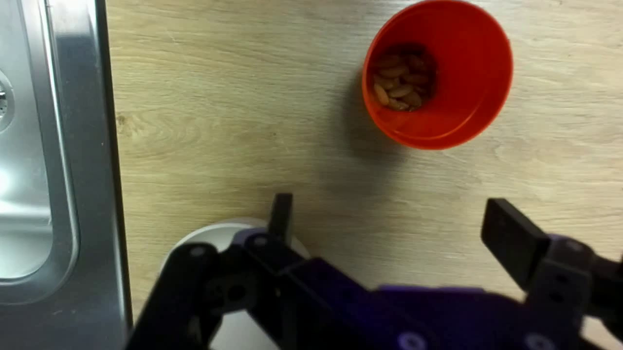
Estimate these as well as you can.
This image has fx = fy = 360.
[request] cup visible? (yes/no)
[reply] yes
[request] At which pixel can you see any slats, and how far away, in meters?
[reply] I can't find the slats in this picture.
